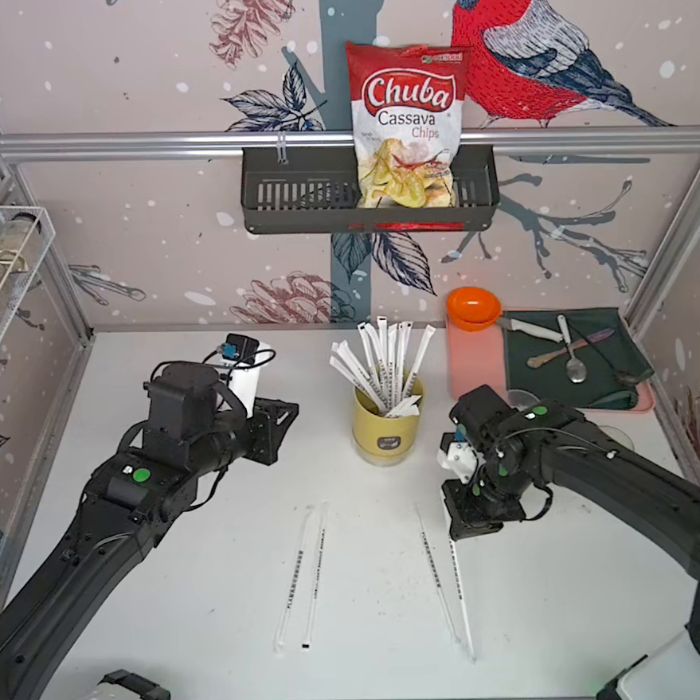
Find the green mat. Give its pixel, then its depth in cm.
(599, 362), 115.4 cm
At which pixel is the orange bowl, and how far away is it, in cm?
(468, 308), 120.4 cm
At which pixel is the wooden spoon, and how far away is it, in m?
(533, 363), 1.159 m
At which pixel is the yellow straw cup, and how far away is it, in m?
(381, 440), 0.940 m
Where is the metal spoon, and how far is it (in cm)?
(576, 371), 114.6 cm
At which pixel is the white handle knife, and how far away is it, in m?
(515, 323), 1.218 m
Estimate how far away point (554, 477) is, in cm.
60.1
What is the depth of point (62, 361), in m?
1.233
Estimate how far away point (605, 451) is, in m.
0.558
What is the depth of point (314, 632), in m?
0.836
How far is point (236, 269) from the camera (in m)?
1.185
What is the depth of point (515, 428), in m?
0.623
